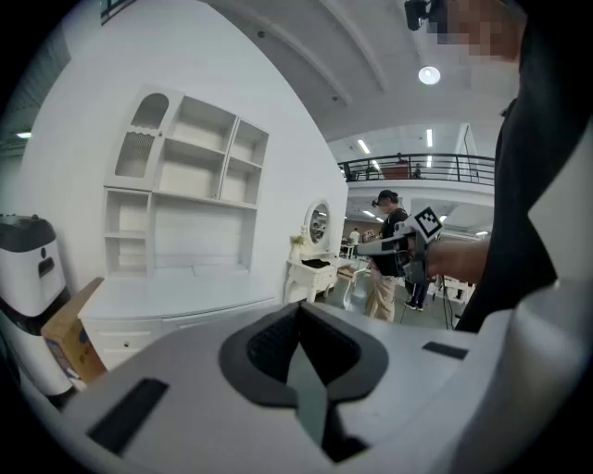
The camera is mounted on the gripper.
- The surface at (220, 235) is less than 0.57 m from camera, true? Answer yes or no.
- No
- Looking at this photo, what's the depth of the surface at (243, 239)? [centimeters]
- 115.8 cm
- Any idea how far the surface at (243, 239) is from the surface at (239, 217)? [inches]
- 7.7 in
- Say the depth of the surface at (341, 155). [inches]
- 193.9 in
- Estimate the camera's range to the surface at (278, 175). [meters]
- 1.359 m
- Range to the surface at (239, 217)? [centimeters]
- 115.3 cm
